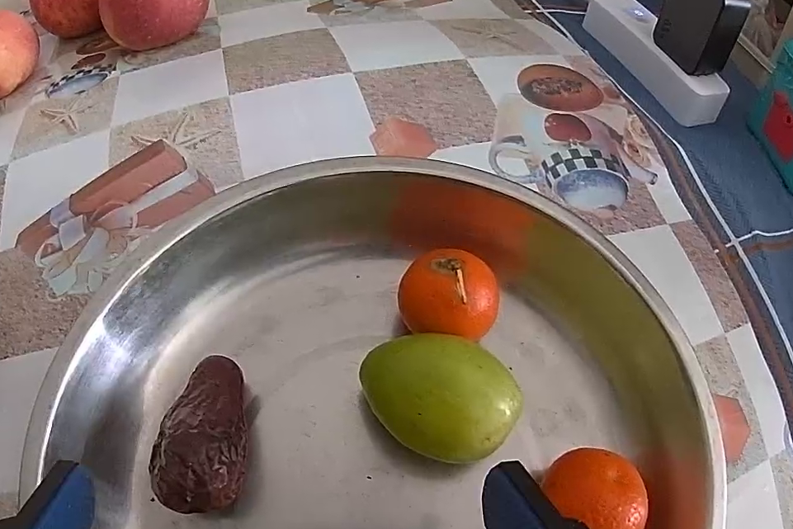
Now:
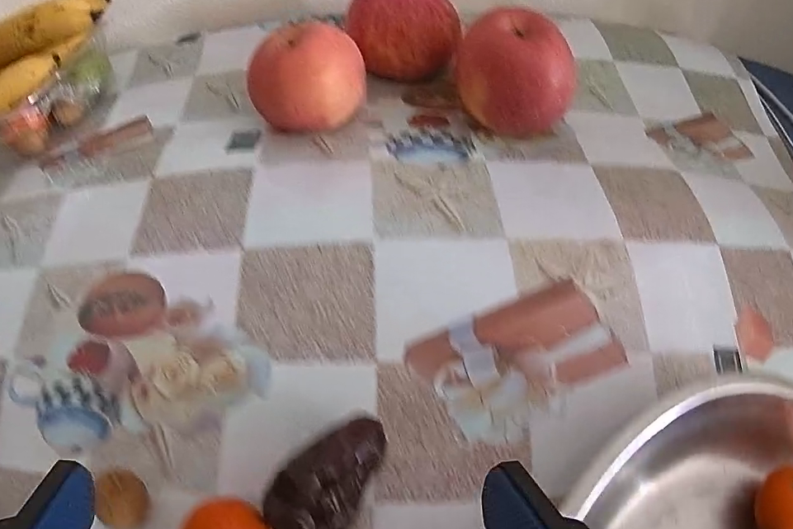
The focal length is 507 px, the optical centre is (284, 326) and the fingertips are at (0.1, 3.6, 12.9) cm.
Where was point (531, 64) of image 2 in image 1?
out of view
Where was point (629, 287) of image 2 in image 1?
[224, 132]
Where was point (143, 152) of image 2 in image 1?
out of view
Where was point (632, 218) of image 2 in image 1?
[246, 76]
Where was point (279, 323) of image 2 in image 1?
out of view
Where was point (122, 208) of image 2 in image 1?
out of view
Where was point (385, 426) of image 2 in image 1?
out of view
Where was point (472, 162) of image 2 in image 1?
[107, 80]
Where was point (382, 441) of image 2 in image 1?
out of view
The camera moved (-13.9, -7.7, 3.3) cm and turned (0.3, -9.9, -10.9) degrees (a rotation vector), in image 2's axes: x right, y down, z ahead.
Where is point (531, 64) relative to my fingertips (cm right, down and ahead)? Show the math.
Same point in image 1: out of view, so can't triangulate
Estimated depth: about 22.8 cm
Right of the camera: about 13.5 cm
Down from the camera: about -14.4 cm
From the fingertips = (right, down, depth) - fingertips = (13.5, -14.4, 22.8) - (0.1, 3.6, 12.9) = (13.4, -18.0, 9.9) cm
Between the fingers? no
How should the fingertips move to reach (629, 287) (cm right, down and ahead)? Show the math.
Same point in image 1: (224, 132)
Lens distortion: too large to triangulate
Estimated depth: about 20.7 cm
Right of the camera: about 16.9 cm
Down from the camera: about -1.9 cm
From the fingertips = (right, down, depth) - fingertips = (16.9, -1.9, 20.7) - (0.1, 3.6, 12.9) = (16.8, -5.5, 7.8) cm
Between the fingers? no
